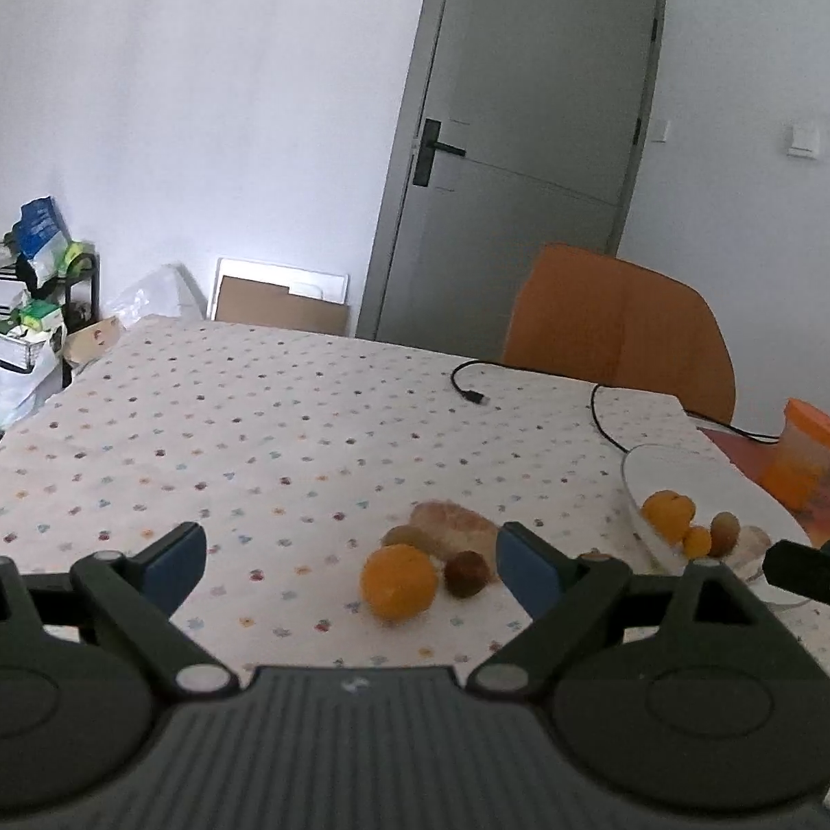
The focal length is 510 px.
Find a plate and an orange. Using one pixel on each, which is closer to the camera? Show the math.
Plate: at (707, 481), depth ≈ 38.0 cm
Orange: at (398, 579), depth ≈ 23.1 cm
Depths: 23.1 < 38.0
Closer to the camera: orange
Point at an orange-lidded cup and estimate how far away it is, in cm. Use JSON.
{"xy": [795, 453], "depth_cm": 41.1}
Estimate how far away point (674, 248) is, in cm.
128.2
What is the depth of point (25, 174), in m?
1.44
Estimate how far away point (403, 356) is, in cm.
55.5
